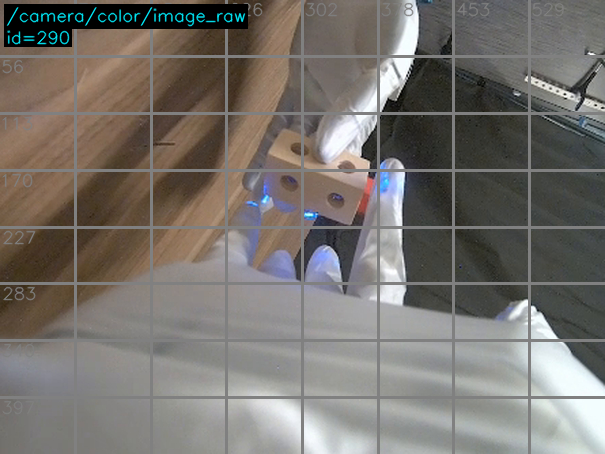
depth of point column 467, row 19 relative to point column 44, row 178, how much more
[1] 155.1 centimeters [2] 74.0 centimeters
[1] 155.1 centimeters
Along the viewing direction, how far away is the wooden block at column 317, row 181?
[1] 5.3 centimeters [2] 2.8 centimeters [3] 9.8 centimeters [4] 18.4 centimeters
[4] 18.4 centimeters
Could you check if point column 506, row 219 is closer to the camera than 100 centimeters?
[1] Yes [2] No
[1] Yes
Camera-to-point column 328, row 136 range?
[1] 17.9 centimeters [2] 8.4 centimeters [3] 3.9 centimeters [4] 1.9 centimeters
[1] 17.9 centimeters
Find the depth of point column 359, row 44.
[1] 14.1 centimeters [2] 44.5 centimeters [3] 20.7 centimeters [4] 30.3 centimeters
[3] 20.7 centimeters
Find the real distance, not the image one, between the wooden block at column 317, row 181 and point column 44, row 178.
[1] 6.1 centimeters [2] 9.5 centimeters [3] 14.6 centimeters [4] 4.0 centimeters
[3] 14.6 centimeters
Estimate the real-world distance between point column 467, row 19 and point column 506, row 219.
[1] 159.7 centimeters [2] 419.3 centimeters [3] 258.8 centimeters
[1] 159.7 centimeters
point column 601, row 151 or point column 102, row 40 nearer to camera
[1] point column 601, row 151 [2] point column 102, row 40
[2] point column 102, row 40
